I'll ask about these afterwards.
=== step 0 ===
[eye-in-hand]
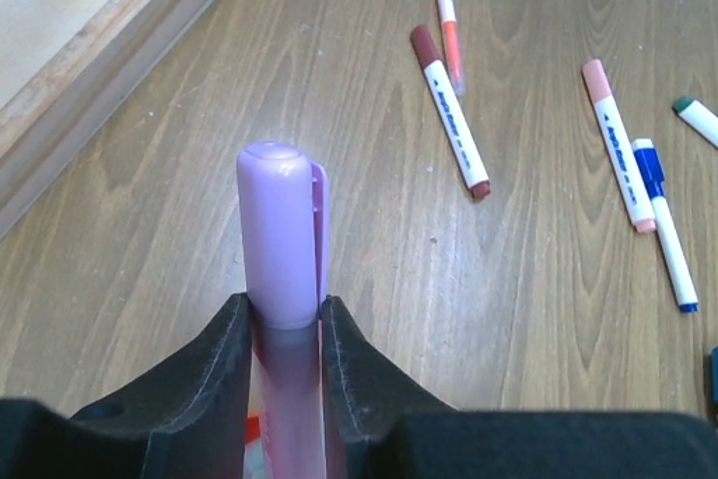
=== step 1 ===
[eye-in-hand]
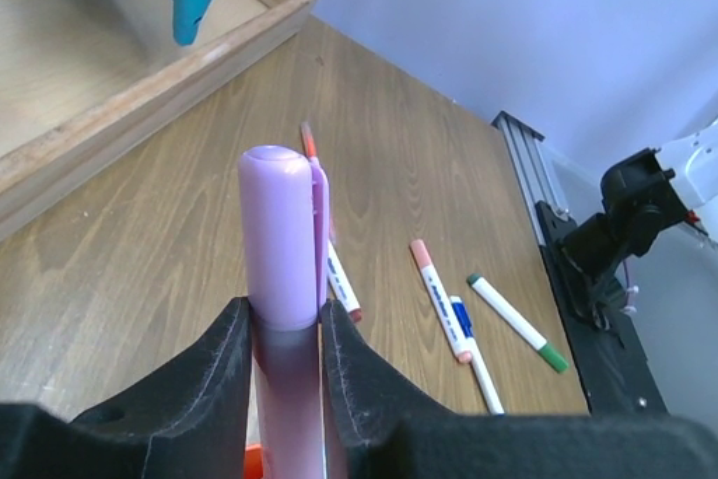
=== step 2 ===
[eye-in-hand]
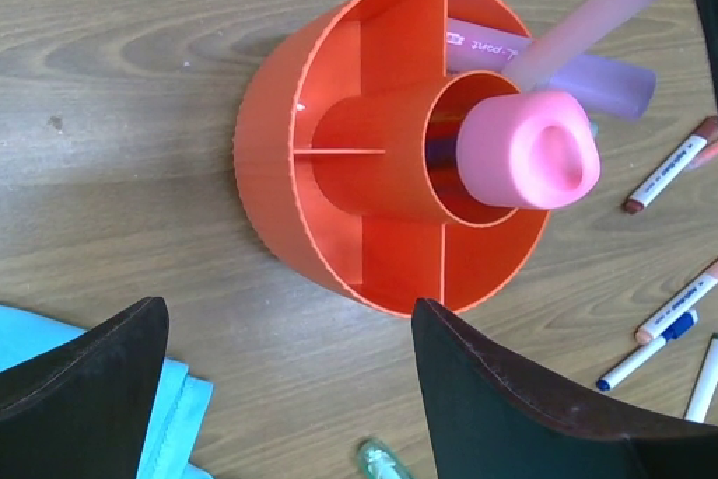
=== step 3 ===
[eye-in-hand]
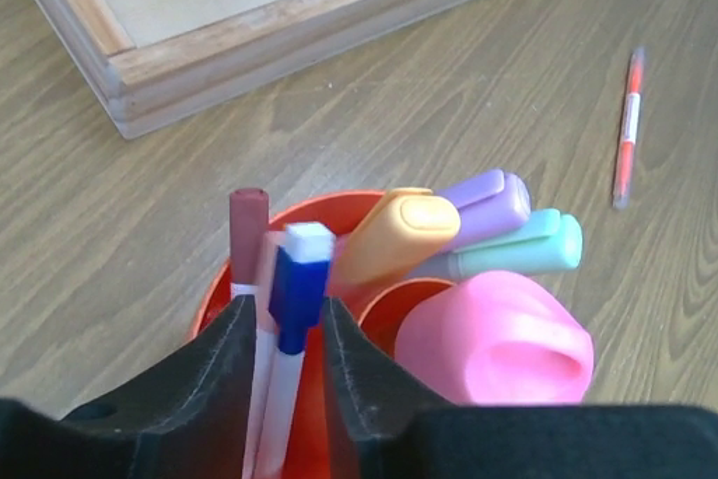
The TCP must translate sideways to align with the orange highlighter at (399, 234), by 0.03 m right.
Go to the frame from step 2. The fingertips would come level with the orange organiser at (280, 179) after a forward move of 0.08 m.
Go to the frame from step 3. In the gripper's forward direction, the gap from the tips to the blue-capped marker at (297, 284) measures 0.01 m.
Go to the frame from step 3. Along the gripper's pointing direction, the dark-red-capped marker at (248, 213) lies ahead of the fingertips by 0.03 m.
